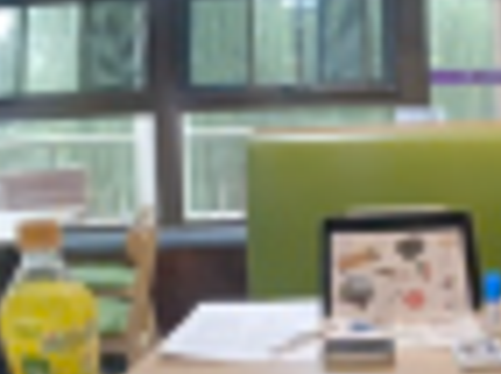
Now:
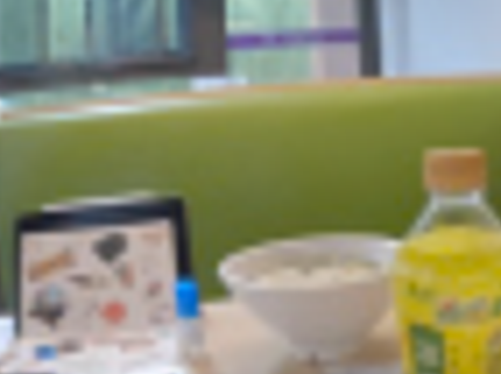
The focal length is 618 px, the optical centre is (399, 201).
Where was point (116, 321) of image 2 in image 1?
[416, 305]
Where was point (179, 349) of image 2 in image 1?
[482, 325]
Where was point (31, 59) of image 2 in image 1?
[238, 81]
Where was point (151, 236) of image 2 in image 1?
[445, 241]
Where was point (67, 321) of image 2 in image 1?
[373, 304]
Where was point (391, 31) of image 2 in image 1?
out of view
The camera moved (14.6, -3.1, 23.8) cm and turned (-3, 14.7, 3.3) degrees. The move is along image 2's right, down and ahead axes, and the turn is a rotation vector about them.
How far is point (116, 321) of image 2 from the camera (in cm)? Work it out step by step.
Same point in image 1: (416, 305)
Lens distortion: too large to triangulate
Depth: about 71.3 cm
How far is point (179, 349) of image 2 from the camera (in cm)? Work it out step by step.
Same point in image 1: (482, 325)
Lens distortion: too large to triangulate
Depth: about 63.6 cm
